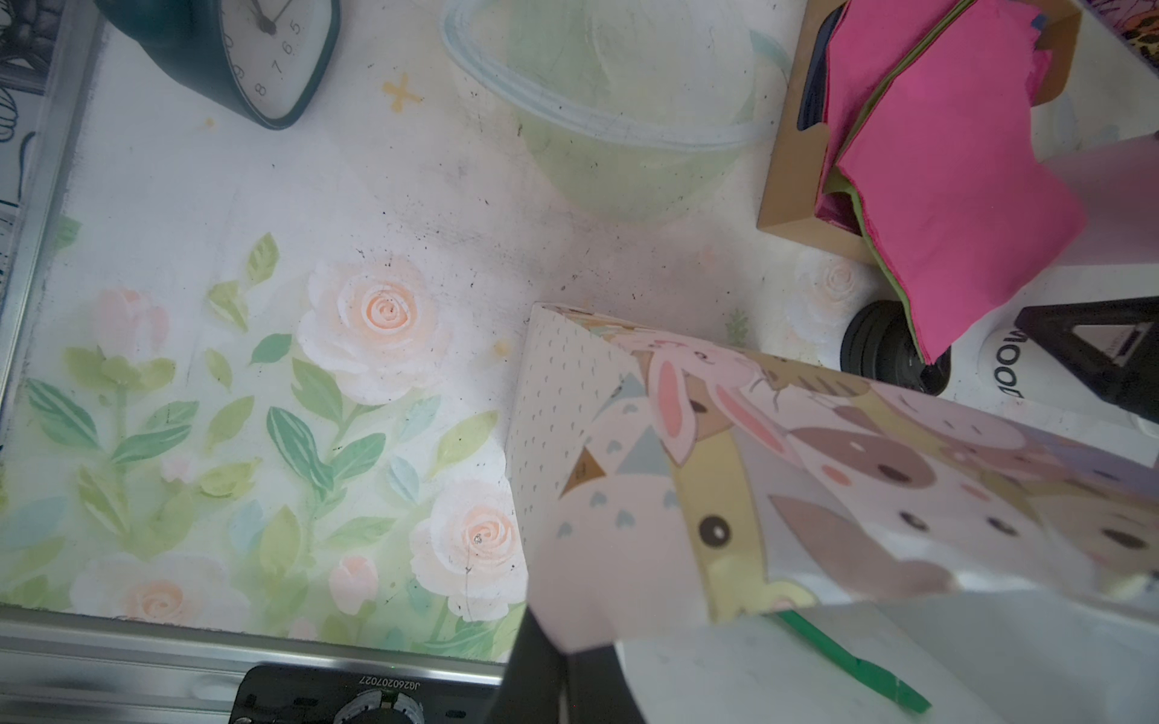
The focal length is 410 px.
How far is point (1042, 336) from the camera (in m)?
0.31
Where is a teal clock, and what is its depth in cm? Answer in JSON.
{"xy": [247, 51], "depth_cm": 20.2}
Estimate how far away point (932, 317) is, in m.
0.32
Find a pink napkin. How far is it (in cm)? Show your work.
Pixel: (972, 217)
Edges: (922, 54), (1024, 284)
Span in pixels = √((1024 - 922)² + (284 - 54)²) = 252 px
Physical span ≈ 20.0 cm
Depth = focal length · physical span / span in pixels = 410 · 20.0 / 252 = 32.5 cm
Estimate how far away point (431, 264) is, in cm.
28.0
